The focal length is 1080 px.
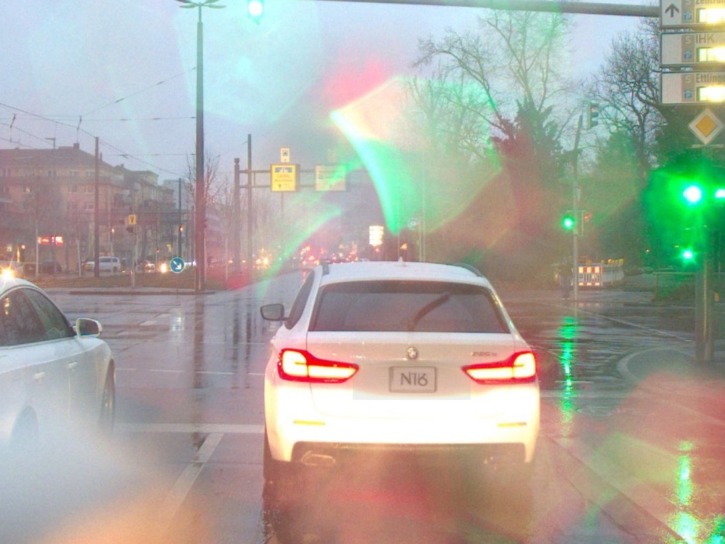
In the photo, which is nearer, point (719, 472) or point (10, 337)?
point (10, 337)

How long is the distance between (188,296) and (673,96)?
101 ft

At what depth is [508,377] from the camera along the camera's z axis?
649 cm

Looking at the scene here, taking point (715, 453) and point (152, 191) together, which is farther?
point (152, 191)

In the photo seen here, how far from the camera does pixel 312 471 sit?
632 centimetres

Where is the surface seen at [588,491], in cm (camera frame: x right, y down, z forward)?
(131, 122, 632)

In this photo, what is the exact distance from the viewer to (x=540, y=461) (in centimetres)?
646

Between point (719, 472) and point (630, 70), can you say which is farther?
point (630, 70)

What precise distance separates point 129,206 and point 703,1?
117 ft

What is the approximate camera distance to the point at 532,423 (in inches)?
255

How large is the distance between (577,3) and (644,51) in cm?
125

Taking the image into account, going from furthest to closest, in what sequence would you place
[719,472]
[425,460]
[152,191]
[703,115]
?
[152,191] → [703,115] → [719,472] → [425,460]

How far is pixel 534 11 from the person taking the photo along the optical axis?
1668cm

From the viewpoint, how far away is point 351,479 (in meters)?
6.36

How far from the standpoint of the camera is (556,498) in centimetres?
639

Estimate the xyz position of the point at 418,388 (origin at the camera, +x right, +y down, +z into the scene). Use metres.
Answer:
(0.33, 0.66, 6.41)

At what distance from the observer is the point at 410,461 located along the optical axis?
6.38m

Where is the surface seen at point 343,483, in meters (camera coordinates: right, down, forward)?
(-0.11, 1.18, 6.36)

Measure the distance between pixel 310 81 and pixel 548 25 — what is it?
52980 millimetres

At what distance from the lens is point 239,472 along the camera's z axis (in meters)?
6.26

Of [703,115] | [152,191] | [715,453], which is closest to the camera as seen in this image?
[715,453]

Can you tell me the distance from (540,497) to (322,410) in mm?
1384

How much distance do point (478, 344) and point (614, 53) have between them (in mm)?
11121
